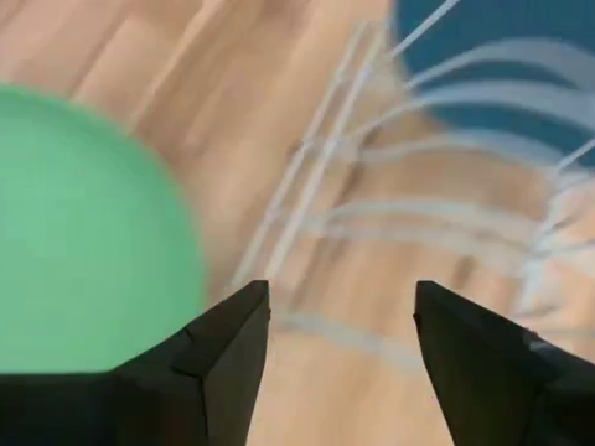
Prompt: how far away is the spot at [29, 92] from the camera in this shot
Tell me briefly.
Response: About 29.8 centimetres.

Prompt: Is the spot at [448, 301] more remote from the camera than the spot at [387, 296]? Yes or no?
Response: No

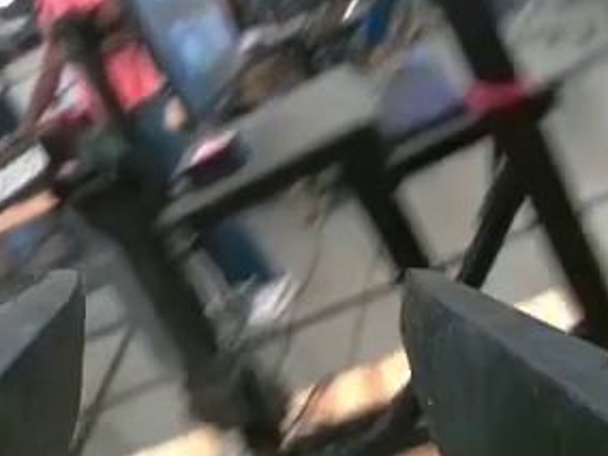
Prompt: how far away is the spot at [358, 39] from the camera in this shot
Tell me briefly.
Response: About 391.0 centimetres.

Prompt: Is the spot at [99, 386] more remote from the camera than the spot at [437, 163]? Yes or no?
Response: Yes

